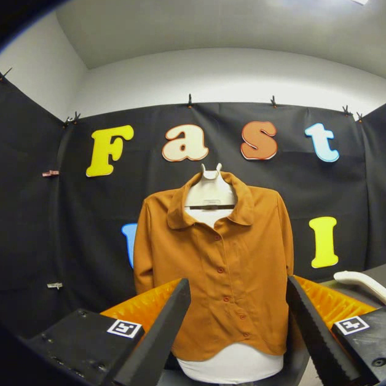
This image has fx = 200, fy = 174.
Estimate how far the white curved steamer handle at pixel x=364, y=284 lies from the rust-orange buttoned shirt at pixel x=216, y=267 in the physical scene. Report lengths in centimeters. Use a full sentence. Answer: The distance separating the rust-orange buttoned shirt at pixel x=216, y=267 and the white curved steamer handle at pixel x=364, y=284 is roughly 43.1 cm.
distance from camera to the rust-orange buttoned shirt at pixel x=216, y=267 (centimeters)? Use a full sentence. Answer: From where the picture was taken, the rust-orange buttoned shirt at pixel x=216, y=267 is about 46.9 cm away.
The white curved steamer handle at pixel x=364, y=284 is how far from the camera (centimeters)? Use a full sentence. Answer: The white curved steamer handle at pixel x=364, y=284 has a depth from the camera of 35.0 cm.
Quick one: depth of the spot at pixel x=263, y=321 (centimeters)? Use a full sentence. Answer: The camera sees the spot at pixel x=263, y=321 at a depth of 39.6 cm.
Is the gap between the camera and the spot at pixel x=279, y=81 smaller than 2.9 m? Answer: Yes.
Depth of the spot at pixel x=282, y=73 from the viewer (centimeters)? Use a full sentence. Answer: The spot at pixel x=282, y=73 is at a depth of 132.1 cm.
